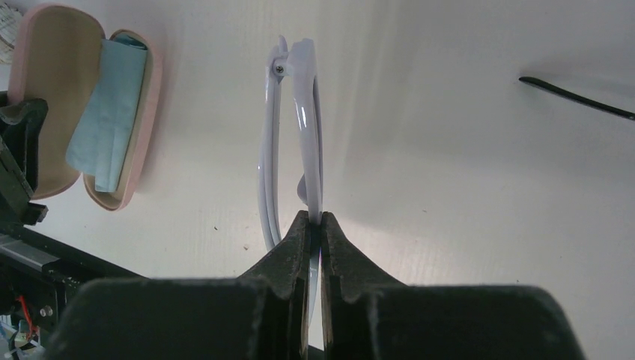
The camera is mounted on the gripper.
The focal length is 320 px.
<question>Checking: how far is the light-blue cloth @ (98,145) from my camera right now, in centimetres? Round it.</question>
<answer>That's 28 centimetres.</answer>
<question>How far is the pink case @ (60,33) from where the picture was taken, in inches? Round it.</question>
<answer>I'd say 9 inches.</answer>
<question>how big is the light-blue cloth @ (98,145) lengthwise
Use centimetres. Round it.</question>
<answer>It's about 12 centimetres long.</answer>
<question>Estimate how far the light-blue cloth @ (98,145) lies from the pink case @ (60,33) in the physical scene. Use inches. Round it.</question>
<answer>That's roughly 4 inches.</answer>
